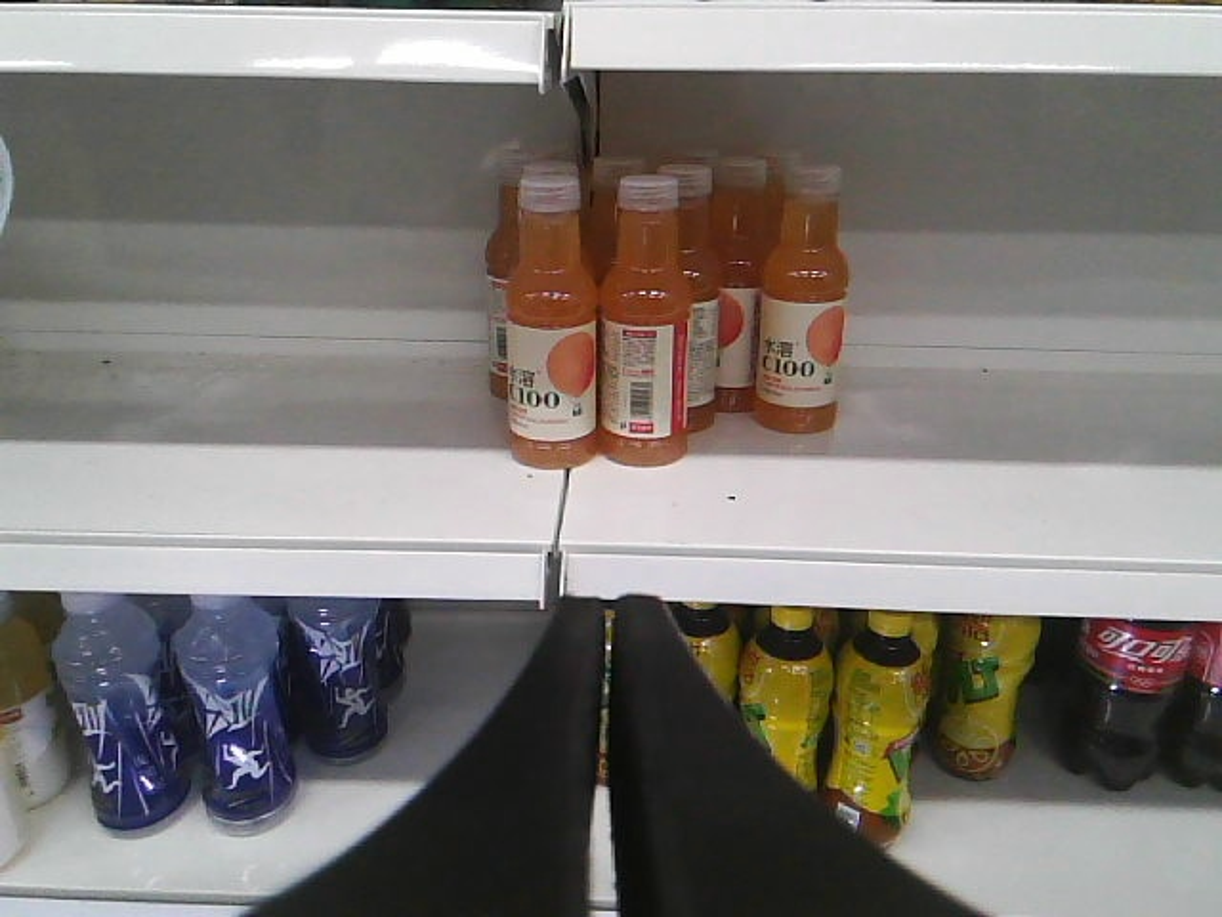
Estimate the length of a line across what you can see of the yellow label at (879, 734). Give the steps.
Actual size ≈ 5.3 cm
Edges: (837, 729), (913, 739)
Size in pixels = √((913 − 837)² + (739 − 729)²) = 77 px
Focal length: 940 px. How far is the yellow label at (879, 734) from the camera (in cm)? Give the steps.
Depth = focal length × actual size ÷ size in pixels = 940 × 5.3 ÷ 77 = 64.7 cm
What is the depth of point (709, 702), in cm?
9.0
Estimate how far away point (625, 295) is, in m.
0.624
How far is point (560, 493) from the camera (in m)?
0.631
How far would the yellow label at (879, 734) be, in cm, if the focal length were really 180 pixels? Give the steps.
Depth = focal length × actual size ÷ size in pixels = 180 × 5.3 ÷ 77 = 12.4 cm
